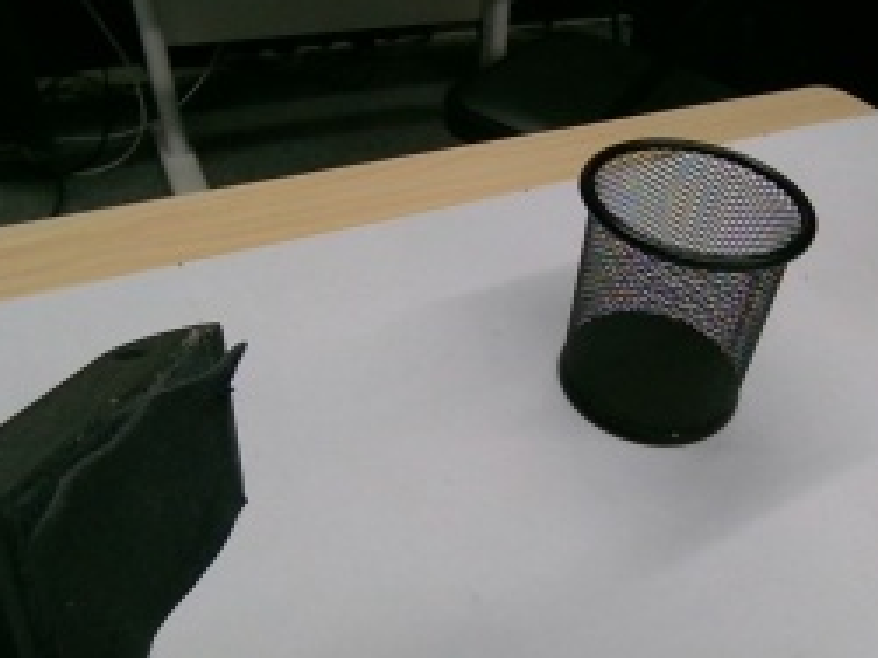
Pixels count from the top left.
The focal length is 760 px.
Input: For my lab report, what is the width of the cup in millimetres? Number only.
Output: 75
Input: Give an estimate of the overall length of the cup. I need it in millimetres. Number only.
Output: 126
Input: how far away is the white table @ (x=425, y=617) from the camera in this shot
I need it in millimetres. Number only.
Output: 253
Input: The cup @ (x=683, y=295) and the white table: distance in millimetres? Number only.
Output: 142
